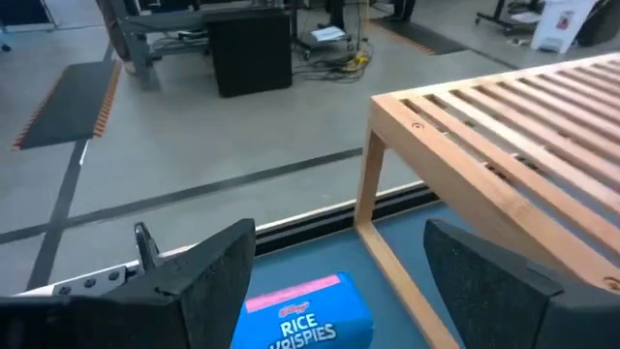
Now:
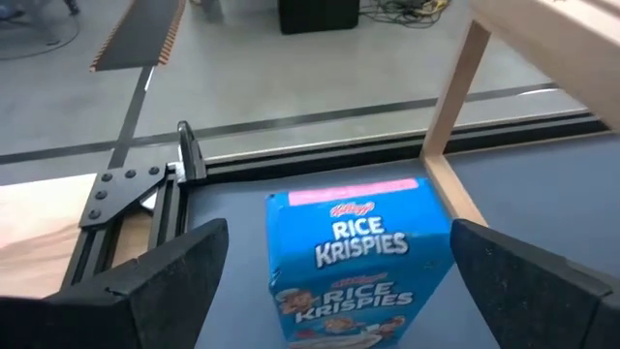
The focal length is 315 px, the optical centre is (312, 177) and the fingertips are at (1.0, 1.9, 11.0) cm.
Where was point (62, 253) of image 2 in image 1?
out of view
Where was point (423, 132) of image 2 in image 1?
[352, 204]
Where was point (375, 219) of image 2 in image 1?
[310, 315]
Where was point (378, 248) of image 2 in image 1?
[315, 338]
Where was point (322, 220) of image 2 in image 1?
[272, 321]
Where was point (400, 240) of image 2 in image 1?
[330, 329]
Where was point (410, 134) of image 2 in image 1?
[342, 207]
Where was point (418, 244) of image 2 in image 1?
[343, 330]
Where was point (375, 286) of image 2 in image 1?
out of view
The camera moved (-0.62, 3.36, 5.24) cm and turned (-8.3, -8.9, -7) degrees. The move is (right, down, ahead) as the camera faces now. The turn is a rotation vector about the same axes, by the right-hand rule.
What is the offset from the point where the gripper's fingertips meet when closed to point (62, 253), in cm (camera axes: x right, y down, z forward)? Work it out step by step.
Match in image 1: out of view, so can't triangulate
Depth by eye ≈ 24.5 cm
Right of the camera ≈ -19.7 cm
Down from the camera ≈ 6.0 cm
Offset = (right, down, depth) − fingertips = (-19.7, 6.0, 24.5) − (1.0, 1.9, 11.0) = (-20.7, 4.1, 13.5) cm
Between the fingers? no
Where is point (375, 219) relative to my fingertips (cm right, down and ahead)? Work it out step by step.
Match in image 1: (310, 315)
Lens distortion: small
Without the rotation = (310, 315) rotated by (8.3, 8.9, 7) degrees = (345, 266)
Shift in y = 266 − 219 = 47 px
Pixels from centre = 266 − 177 = 89 px
Depth = (focal length × move down − pixels from centre × move ahead) ÷ shift = (315 × 3.36 − 89 × 5.24) ÷ 47 = (1058.4 − 466.36) ÷ 47 = 592.04 ÷ 47 = 12.6 cm
Right of the camera = (x − centre x) × depth ÷ focal length = (375 − 312) × 12.6 ÷ 315 = 2.5 cm
Down from the camera = (y − centre y) × depth ÷ focal length = (219 − 177) × 12.6 ÷ 315 = 1.7 cm
Offset = (right, down, depth) − fingertips = (2.5, 1.7, 12.6) − (1.0, 1.9, 11.0) = (1.5, -0.2, 1.6) cm
Between the fingers? no
